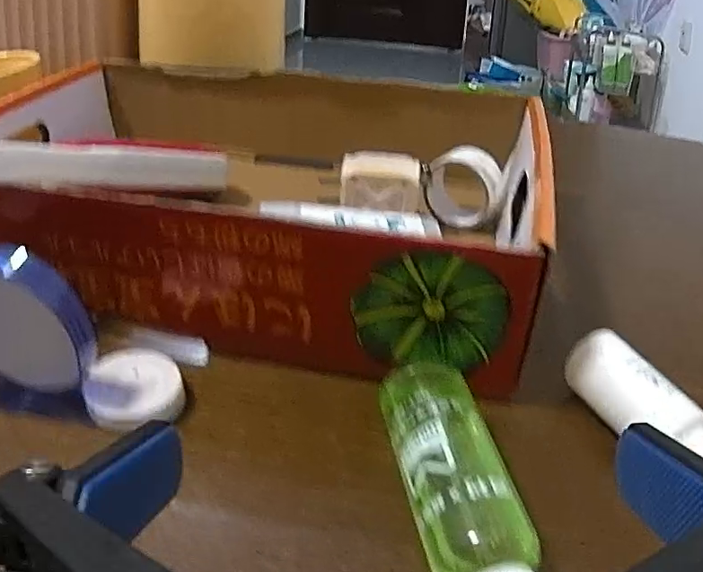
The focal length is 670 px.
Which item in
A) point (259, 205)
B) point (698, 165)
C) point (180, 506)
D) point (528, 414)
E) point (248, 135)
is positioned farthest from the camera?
point (698, 165)

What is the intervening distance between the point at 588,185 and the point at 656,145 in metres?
0.173

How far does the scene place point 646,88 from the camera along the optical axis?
186.7cm

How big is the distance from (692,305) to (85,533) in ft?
1.123

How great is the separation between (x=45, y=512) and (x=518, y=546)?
13.4 centimetres

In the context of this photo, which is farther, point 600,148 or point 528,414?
point 600,148

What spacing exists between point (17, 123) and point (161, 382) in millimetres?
242

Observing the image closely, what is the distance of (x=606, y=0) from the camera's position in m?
2.103

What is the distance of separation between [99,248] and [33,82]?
0.915 ft

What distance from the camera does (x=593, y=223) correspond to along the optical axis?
423 millimetres

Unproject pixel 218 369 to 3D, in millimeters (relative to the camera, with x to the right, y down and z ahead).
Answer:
(-56, 35, 276)

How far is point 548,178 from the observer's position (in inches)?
11.28

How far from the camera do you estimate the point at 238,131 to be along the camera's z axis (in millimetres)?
475

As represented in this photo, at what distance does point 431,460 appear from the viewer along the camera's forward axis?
197mm

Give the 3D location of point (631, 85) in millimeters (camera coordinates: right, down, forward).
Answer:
(851, -614, 1855)

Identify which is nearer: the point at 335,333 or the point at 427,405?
the point at 427,405

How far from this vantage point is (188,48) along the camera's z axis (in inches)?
21.73

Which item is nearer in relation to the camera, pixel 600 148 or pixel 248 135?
pixel 248 135

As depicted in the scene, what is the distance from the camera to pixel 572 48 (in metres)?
2.236

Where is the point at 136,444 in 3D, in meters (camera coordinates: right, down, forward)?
(-0.039, 0.029, 0.114)

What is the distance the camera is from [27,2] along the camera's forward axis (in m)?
0.546

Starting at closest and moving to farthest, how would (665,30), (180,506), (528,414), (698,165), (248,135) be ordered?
(180,506), (528,414), (248,135), (698,165), (665,30)

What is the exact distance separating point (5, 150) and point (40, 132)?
0.184m
